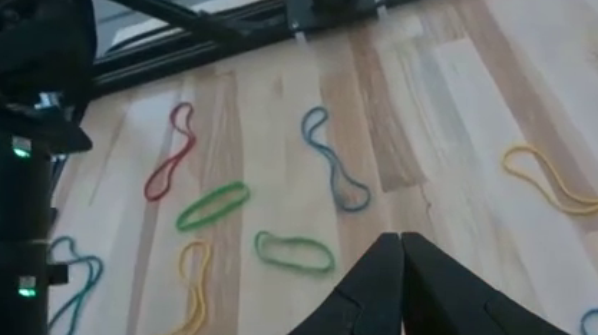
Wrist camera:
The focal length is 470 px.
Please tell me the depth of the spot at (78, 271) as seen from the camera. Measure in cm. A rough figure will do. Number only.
47

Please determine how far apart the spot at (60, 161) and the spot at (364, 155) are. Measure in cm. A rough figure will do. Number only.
38

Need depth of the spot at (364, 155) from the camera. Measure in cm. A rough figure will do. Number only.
44

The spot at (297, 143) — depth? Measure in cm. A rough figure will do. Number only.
48

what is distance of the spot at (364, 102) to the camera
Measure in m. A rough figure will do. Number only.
0.48

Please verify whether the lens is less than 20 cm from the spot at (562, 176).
no

